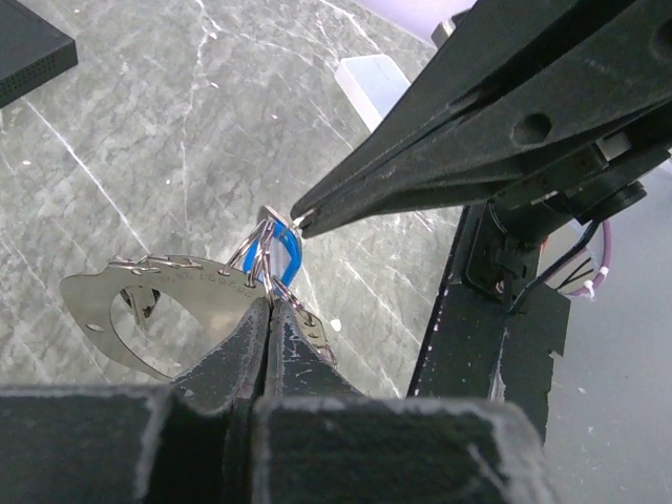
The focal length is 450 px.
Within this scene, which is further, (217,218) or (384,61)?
(384,61)

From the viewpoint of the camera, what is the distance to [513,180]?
0.555ft

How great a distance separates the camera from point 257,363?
9.1 centimetres

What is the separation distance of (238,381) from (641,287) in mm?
556

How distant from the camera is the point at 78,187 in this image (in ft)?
1.11

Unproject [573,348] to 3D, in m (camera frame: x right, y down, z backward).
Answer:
(0.218, 0.089, -0.438)

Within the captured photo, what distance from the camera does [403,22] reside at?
647 mm

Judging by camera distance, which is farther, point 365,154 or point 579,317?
point 579,317

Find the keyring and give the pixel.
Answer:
(265,258)

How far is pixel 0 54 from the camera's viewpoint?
34.0 cm

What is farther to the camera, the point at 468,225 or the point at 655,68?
the point at 468,225

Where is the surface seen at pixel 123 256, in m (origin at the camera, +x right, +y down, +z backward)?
(-0.159, 0.004, -0.324)

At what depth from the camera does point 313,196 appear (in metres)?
0.16

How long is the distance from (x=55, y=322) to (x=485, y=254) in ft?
1.21

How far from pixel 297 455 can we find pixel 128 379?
11.68 inches

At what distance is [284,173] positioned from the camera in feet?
1.37

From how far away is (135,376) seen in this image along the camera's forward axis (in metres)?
0.29

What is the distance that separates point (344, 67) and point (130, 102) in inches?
8.97
